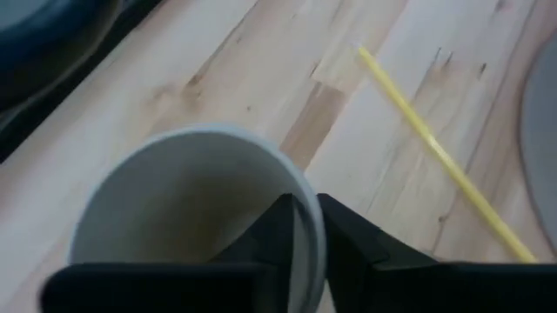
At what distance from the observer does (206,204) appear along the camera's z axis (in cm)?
15.1

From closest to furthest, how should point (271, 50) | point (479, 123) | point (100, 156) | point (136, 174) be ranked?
point (136, 174)
point (479, 123)
point (100, 156)
point (271, 50)

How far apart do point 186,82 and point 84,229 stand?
0.581 ft

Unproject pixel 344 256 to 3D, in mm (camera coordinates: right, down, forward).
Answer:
(17, 25, 74)

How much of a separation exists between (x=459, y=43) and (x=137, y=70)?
0.289 metres

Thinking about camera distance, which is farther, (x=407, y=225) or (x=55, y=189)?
(x=55, y=189)

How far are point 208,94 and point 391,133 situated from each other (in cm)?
15.4

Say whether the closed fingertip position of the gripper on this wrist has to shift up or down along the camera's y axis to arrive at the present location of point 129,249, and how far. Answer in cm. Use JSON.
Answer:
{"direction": "down", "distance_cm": 2.0}

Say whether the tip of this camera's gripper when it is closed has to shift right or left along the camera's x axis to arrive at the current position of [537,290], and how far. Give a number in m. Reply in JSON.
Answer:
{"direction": "right", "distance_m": 0.023}

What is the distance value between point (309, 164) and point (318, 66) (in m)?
0.092

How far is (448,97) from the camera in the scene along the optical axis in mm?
221

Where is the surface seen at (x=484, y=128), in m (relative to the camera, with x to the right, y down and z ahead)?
(0.152, -0.023, 0.208)

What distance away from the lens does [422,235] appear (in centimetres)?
18.4

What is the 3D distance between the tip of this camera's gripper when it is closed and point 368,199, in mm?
101

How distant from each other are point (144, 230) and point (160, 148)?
0.140 feet

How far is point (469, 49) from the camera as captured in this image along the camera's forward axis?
236mm

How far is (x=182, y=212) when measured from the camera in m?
0.144

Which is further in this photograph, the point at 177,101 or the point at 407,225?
the point at 177,101

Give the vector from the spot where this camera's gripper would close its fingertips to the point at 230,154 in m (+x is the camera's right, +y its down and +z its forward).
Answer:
(-0.032, -0.021, 0.012)

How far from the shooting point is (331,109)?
227 millimetres

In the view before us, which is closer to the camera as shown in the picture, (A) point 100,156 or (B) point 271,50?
(A) point 100,156

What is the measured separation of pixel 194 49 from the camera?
0.267 metres

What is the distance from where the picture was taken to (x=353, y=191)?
0.653ft

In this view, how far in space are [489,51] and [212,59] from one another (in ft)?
0.783

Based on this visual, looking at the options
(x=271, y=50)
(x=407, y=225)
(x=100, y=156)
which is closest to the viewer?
(x=407, y=225)

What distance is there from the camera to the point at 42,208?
21.7 cm

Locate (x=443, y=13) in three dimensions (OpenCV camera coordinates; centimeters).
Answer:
(14.9, -13.3, 25.4)
